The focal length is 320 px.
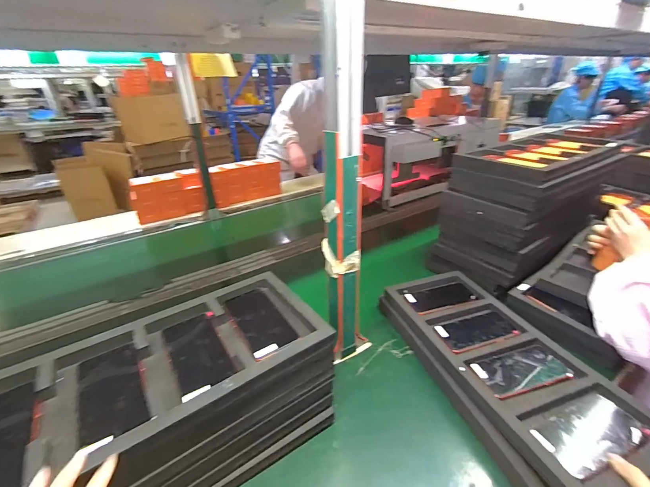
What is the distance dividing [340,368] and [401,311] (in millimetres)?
185

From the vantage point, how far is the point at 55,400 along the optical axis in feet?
1.344

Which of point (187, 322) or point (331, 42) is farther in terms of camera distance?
point (187, 322)

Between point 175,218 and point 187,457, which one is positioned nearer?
point 187,457

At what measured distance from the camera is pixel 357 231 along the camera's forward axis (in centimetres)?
55.4

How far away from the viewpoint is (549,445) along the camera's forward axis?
44.5 cm

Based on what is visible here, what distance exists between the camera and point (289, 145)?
1815mm

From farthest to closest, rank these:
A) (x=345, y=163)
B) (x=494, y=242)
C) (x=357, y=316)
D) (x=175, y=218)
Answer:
(x=175, y=218) > (x=494, y=242) > (x=357, y=316) > (x=345, y=163)

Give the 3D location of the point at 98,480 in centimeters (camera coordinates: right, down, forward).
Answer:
(-19.9, 20.8, 27.7)

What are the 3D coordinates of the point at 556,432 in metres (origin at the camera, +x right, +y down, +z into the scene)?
(0.343, 0.280, 0.467)

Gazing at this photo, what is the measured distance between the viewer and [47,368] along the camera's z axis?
1.408 feet

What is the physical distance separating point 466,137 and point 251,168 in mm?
1117

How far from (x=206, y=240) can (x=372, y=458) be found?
1.206 meters

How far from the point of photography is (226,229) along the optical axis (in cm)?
149.3

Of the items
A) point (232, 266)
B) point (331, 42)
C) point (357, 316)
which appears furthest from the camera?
point (232, 266)

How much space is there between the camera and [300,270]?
38.63 inches

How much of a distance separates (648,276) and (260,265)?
947 millimetres

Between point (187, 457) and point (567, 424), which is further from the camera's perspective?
point (567, 424)

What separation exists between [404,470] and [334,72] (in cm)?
59.3

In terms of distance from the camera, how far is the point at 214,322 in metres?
0.516

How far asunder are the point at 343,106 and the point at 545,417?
564mm

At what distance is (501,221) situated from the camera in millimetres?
744

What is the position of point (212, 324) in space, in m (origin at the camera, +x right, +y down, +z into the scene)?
(-0.182, 0.132, 0.511)
